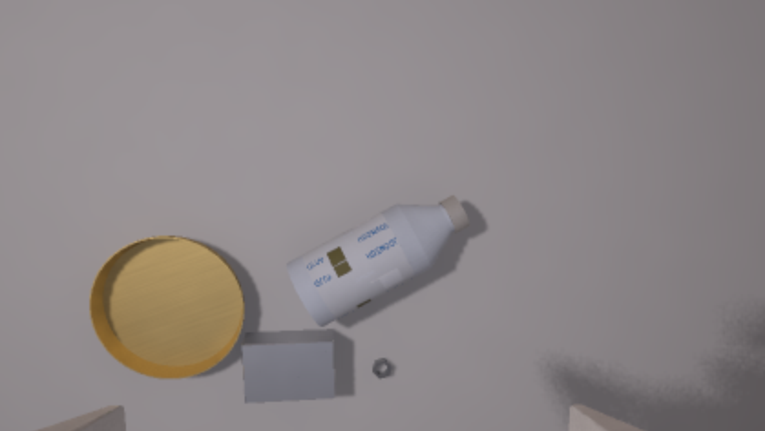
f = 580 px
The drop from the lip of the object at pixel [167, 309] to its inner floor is 20 millimeters.
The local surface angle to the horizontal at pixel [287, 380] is 0 deg.
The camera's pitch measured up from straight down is 9 deg.
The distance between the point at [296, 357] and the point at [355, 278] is 94 millimeters.
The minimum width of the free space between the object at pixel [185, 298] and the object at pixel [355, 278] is 45 millimeters.
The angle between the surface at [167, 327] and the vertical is 90 deg.
